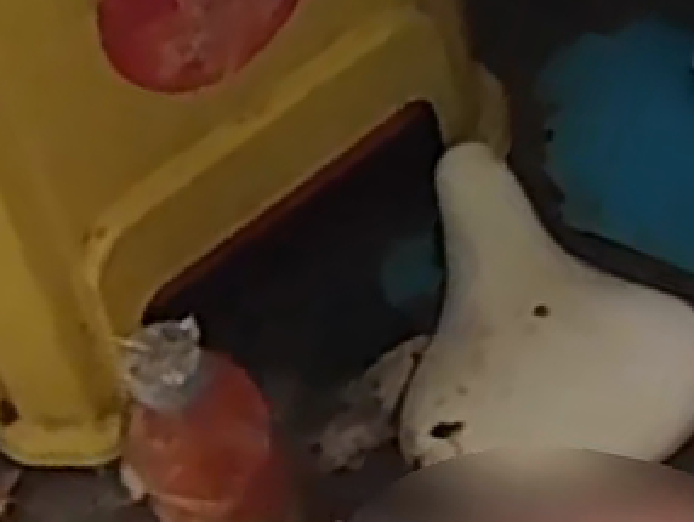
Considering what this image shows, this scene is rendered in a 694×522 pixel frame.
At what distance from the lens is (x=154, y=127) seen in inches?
28.05

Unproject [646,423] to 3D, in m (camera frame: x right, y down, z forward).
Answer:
(0.160, 0.086, 0.788)

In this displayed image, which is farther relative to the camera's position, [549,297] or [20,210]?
[549,297]

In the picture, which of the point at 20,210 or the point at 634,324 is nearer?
the point at 20,210

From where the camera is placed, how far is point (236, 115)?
0.75m

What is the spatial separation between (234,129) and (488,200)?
0.16 m

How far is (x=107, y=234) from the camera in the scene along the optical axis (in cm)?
73.0

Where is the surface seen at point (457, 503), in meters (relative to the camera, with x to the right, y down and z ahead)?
(0.029, 0.063, 0.384)

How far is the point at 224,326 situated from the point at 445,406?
0.419 ft

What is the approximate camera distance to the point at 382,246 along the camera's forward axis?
84.6 cm

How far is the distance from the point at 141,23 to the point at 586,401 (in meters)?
0.30

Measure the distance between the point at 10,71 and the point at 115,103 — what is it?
58 mm

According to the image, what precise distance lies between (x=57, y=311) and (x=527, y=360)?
0.811ft

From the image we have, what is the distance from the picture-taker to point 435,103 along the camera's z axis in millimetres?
839

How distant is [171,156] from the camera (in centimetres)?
73.2

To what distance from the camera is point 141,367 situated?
0.61 meters

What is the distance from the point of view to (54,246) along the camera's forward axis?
28.26 inches

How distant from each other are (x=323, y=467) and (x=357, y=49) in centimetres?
22.7

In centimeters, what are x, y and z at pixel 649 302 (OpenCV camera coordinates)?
(16.9, 2.3, 83.0)

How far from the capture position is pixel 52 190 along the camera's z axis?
69.6cm
